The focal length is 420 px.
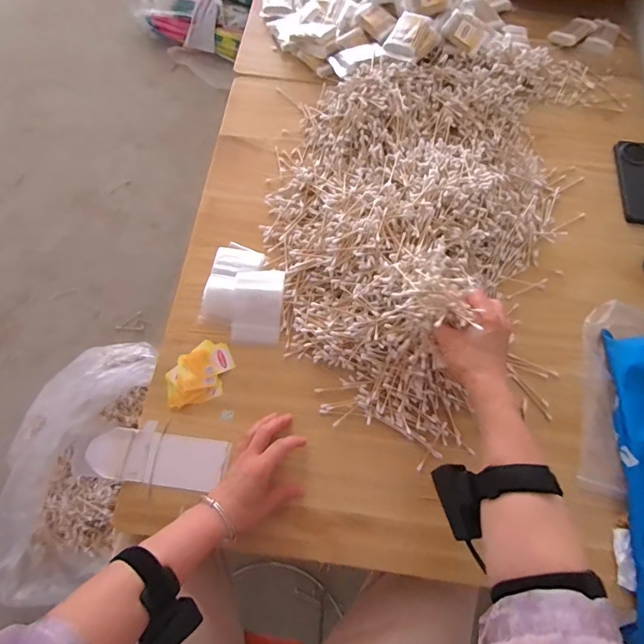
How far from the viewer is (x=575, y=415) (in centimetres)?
52.1

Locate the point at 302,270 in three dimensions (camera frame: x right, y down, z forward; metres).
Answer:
(-0.027, -0.073, 0.587)

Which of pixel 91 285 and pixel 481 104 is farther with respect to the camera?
pixel 91 285

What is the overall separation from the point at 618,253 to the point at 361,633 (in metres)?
0.604

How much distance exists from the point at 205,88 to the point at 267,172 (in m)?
0.980

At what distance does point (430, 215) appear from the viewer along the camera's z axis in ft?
1.822

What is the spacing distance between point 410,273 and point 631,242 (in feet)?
1.150

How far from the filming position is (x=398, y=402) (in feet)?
1.726

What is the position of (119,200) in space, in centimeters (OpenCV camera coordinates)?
(-61.2, -36.7, 126.4)

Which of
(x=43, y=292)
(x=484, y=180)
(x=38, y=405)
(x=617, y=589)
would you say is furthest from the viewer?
(x=43, y=292)

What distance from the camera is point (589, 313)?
1.848 ft

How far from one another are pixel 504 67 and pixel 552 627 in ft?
2.427

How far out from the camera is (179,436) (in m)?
0.539

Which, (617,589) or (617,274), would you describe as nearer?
(617,589)

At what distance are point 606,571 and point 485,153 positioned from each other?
572 mm

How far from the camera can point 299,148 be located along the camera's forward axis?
681 millimetres

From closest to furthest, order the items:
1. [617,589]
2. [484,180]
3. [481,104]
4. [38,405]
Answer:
[617,589], [484,180], [481,104], [38,405]

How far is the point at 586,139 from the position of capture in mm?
675

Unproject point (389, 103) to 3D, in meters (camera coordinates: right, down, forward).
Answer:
(0.104, -0.334, 0.641)

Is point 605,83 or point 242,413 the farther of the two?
point 605,83

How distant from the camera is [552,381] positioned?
21.21 inches

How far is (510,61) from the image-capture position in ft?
2.228

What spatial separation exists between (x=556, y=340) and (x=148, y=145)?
125.0 centimetres
